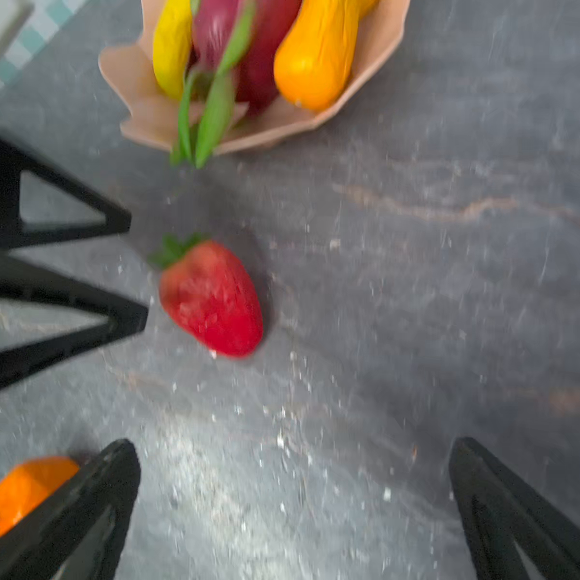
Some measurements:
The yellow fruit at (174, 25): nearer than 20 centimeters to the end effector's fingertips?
No.
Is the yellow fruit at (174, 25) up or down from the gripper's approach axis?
Go up.
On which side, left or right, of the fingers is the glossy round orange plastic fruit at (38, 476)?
From what I can see, left.
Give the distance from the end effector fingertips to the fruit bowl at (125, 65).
About 31.9 centimeters from the fruit bowl at (125, 65).
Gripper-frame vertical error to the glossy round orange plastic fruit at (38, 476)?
Go 10.1 centimeters down.
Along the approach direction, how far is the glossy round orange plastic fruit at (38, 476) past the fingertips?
Still 6.3 centimeters.
